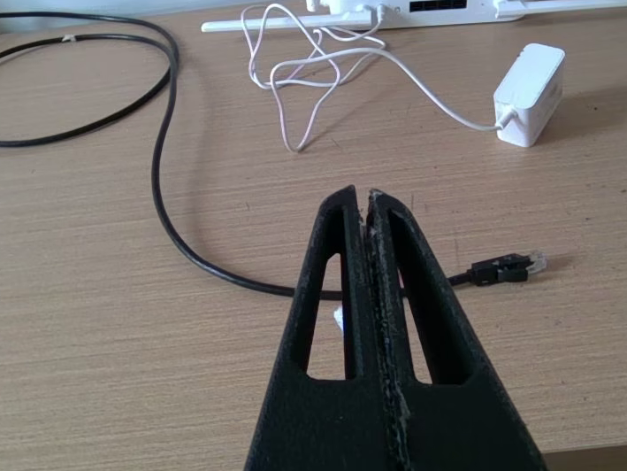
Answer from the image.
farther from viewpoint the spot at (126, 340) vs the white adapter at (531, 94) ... white adapter at (531, 94)
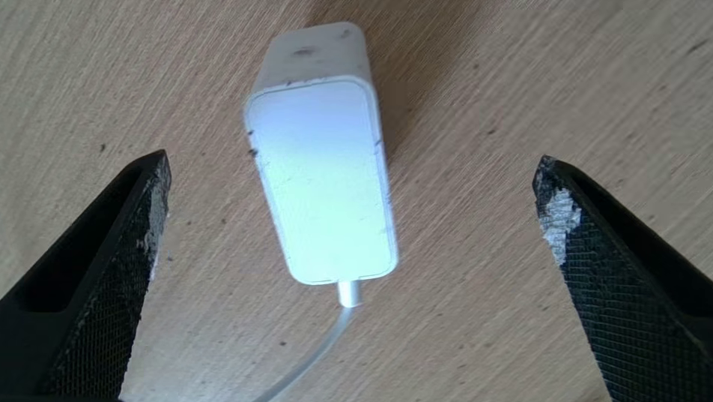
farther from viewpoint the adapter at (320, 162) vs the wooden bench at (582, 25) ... wooden bench
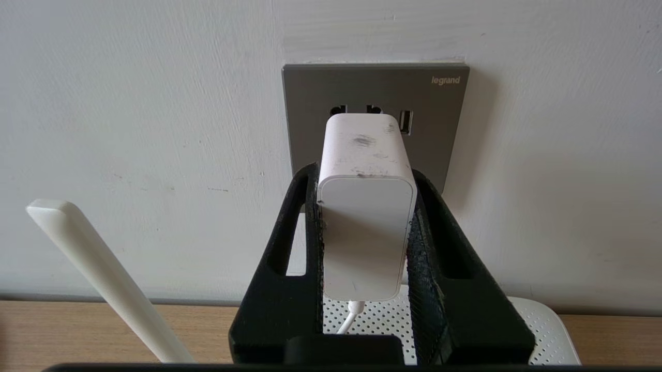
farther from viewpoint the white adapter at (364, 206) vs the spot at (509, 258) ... spot at (509, 258)
